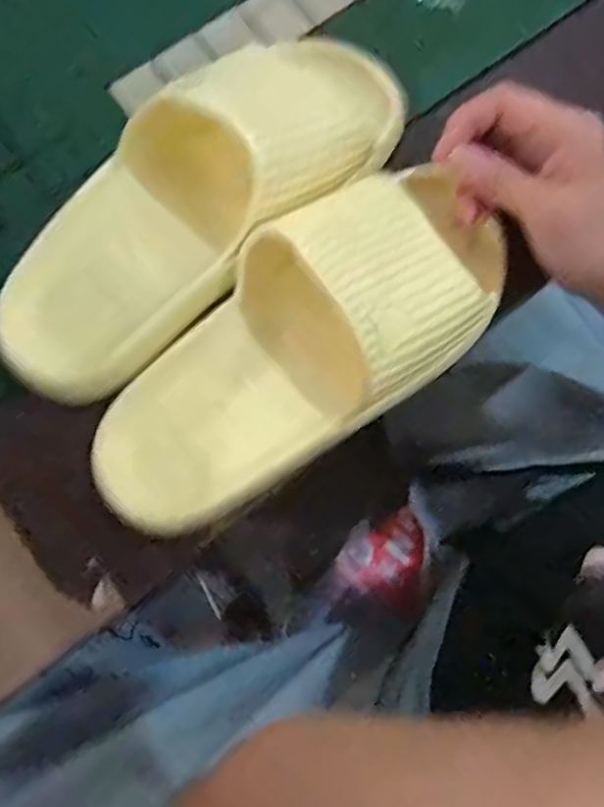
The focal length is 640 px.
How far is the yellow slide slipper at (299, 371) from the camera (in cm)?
31.3
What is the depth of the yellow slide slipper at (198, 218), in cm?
32.0
